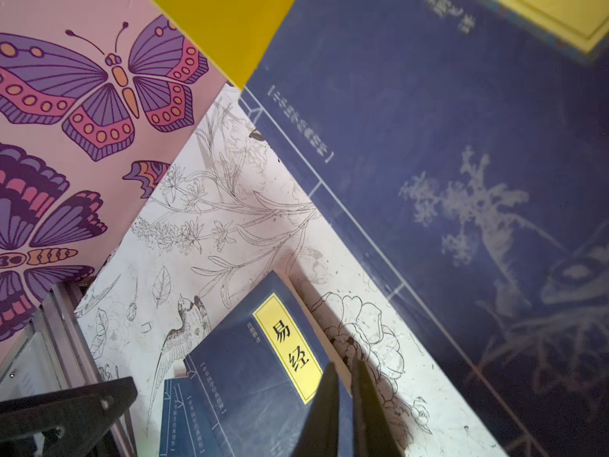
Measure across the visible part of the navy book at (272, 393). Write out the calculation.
True size ≈ 13.6 cm
Endpoints: (213, 433), (335, 352)
Size in pixels = √((335 - 213)² + (433 - 352)²) = 146 px
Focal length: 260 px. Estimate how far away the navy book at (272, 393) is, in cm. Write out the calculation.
Distance from the camera = focal length × true size / size in pixels = 260 × 13.6 / 146 = 24.2 cm
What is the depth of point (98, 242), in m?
0.446
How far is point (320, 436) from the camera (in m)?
0.063
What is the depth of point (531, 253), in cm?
7.4
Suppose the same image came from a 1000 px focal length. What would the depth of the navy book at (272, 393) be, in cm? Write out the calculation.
Distance from the camera = focal length × true size / size in pixels = 1000 × 13.6 / 146 = 93.2 cm
